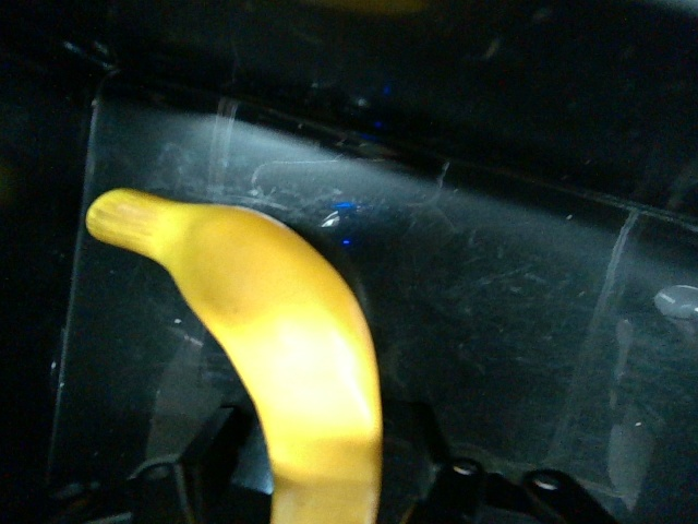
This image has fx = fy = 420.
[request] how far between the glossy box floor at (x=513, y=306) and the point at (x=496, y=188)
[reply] 1.6 inches
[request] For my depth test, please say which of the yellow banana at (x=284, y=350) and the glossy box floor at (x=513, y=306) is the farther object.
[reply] the glossy box floor
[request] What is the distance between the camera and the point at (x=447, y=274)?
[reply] 5.6 inches
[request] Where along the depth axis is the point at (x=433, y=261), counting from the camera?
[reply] 5.6 inches
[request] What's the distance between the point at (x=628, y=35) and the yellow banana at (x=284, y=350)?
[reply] 3.8 inches
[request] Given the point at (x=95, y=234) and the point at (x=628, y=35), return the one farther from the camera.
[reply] the point at (x=95, y=234)
